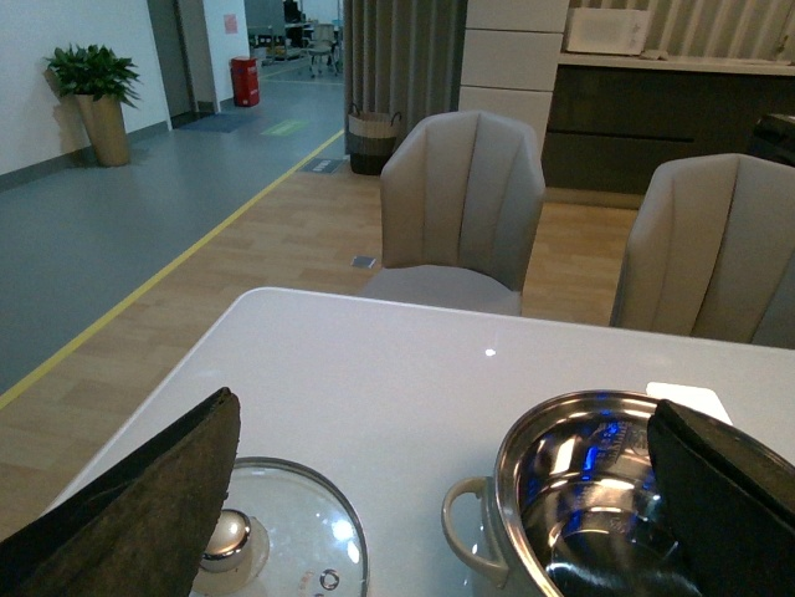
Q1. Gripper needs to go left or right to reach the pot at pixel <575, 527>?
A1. Right

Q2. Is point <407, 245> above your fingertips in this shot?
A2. Yes

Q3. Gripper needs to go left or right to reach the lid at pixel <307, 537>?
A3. Left

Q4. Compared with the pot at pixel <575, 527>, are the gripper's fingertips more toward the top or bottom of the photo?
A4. Top

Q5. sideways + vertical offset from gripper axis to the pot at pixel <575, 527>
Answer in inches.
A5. 5.6 inches to the right and 11.9 inches down

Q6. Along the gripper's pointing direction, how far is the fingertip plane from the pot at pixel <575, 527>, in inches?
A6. ~7.5 inches

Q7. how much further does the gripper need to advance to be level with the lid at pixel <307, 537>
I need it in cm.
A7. ~21.1 centimetres

